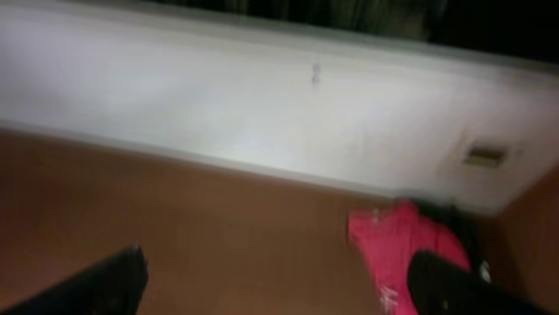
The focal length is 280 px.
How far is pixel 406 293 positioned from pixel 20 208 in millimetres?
924

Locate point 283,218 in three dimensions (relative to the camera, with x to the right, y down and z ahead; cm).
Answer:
(1.7, 15.9, 73.0)

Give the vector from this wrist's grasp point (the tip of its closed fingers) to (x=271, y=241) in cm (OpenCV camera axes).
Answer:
(-1.4, 16.9, 58.9)

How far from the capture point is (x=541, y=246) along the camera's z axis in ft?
2.089

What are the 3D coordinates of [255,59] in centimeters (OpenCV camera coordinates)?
(-4.3, -19.3, 56.3)

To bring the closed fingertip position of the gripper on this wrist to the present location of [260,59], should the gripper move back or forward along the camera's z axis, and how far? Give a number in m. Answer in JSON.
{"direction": "forward", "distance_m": 0.466}

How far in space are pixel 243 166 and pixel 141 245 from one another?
0.325 meters

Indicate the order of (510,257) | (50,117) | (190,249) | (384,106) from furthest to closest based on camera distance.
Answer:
1. (50,117)
2. (510,257)
3. (190,249)
4. (384,106)

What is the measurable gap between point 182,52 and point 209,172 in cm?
34.4

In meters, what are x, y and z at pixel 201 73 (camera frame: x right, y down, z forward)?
(-0.162, -0.177, 0.608)

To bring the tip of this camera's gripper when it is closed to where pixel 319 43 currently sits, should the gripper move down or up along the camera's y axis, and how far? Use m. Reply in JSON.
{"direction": "up", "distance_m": 0.246}

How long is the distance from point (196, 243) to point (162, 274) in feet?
0.313

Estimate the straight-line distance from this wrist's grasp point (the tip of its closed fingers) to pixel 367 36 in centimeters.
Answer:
52.7

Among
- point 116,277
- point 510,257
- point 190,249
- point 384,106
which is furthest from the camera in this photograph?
point 510,257

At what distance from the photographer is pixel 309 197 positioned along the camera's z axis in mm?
779

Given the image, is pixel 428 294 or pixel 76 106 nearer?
pixel 428 294

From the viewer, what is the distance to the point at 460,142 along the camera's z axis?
2.049 ft

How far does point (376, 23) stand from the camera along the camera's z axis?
0.505 m

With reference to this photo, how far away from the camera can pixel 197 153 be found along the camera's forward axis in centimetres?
80.6

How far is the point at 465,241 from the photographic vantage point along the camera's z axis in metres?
0.691

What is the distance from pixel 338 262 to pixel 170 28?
0.618 m

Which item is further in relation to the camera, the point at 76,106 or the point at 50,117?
the point at 50,117

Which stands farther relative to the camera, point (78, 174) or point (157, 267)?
point (78, 174)

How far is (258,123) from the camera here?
685 mm

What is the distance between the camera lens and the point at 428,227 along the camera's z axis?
716 millimetres

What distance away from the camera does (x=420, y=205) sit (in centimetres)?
76.3

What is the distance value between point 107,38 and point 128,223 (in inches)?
16.46
